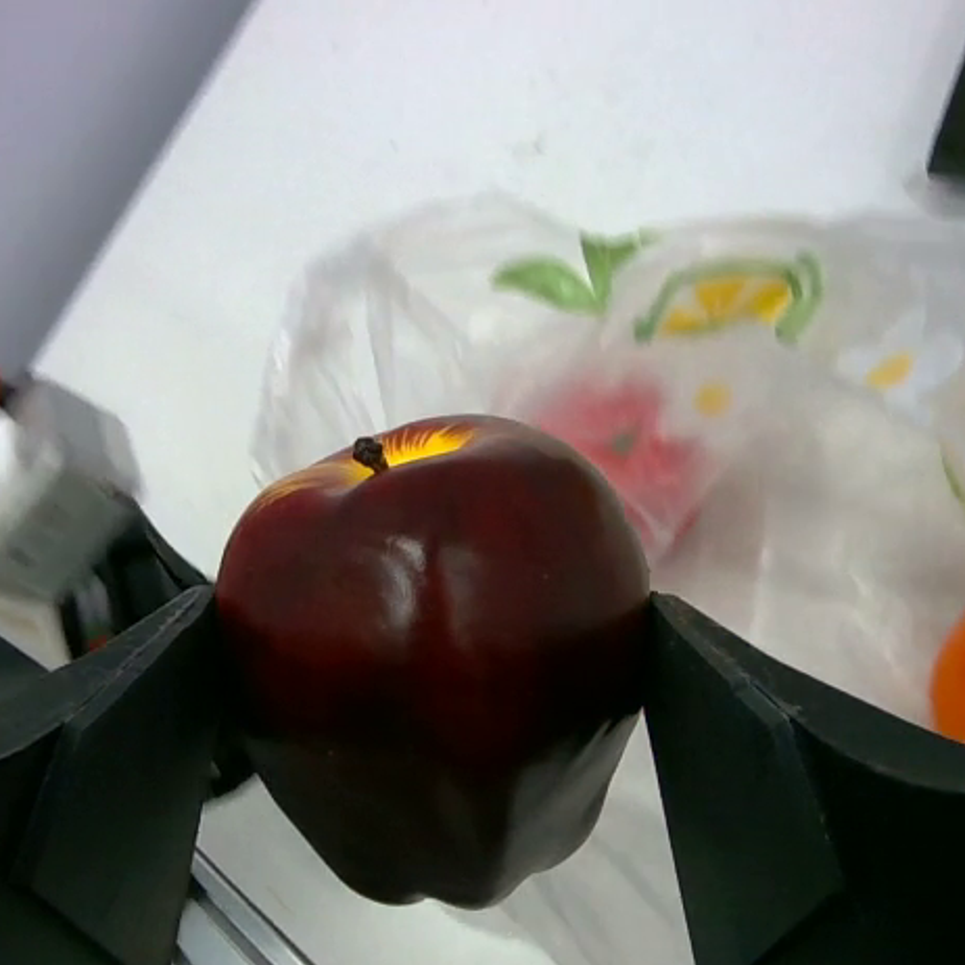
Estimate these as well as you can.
1. Does the maroon apple at (x=441, y=560) measure wider than 12 cm across? True or false?
false
2. How far into the scene is the maroon apple at (x=441, y=560), counting from the camera in centimetres? Leave out the unit.
10.9
